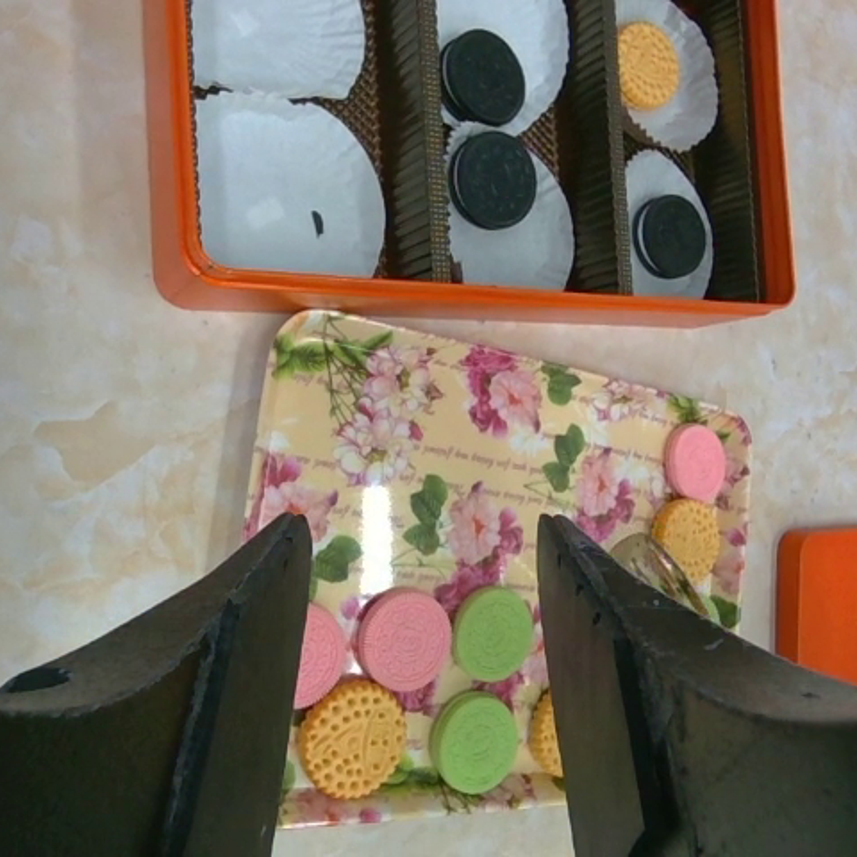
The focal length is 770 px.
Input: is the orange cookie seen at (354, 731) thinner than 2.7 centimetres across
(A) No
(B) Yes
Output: A
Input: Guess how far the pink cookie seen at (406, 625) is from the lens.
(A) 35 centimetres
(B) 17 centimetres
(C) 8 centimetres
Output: A
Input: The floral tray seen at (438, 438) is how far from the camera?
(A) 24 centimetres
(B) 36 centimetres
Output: B
